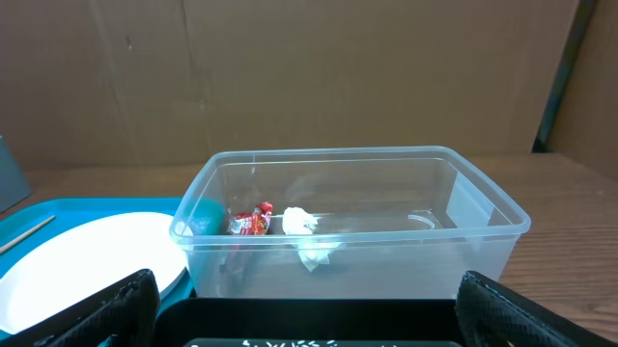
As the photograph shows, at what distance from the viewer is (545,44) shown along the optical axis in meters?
0.55

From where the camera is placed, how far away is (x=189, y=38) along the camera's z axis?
52.3cm

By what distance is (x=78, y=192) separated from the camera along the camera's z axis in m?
0.53

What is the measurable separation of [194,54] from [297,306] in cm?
45.8

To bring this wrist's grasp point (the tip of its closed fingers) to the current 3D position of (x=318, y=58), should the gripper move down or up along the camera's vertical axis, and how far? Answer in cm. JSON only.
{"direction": "up", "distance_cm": 23.4}

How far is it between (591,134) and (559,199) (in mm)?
192

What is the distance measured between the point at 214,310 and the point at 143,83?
45.4cm

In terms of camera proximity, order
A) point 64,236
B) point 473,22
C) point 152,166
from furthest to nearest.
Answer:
point 152,166 → point 473,22 → point 64,236

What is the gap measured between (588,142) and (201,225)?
67.8cm

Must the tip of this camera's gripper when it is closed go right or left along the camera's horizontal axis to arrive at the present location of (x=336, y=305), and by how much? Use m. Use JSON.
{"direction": "right", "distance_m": 0.025}

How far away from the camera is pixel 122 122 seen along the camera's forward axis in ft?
1.93

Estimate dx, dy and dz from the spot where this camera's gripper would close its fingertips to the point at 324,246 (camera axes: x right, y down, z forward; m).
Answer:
(0.015, 0.026, 0.160)

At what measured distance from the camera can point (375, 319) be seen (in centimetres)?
25.9

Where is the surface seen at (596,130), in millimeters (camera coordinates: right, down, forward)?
(515, -74, 551)

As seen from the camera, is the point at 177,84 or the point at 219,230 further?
the point at 177,84

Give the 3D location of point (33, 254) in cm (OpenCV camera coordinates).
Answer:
(-30.5, 9.3, 34.7)

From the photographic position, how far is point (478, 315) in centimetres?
8.3

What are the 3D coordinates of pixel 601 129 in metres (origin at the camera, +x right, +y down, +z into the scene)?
(0.516, -0.074, 0.543)

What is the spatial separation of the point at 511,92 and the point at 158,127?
67.0 centimetres

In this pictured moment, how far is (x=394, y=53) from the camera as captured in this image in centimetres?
54.5

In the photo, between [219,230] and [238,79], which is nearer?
[219,230]

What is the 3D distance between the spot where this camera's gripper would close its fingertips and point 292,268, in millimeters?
182

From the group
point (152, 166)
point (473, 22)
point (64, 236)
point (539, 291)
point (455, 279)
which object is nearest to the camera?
point (455, 279)

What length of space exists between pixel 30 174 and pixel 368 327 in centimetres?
68.5

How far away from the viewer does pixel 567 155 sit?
1.994 feet

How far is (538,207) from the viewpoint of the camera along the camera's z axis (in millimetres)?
452

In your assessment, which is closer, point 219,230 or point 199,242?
point 199,242
